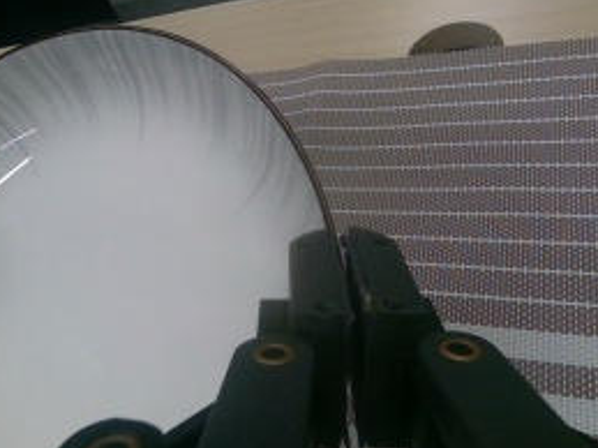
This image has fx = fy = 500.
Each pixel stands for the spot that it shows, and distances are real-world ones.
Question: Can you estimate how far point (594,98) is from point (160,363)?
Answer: 8.7 inches

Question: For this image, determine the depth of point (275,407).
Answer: 2.4 inches

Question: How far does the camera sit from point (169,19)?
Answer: 15.3 inches

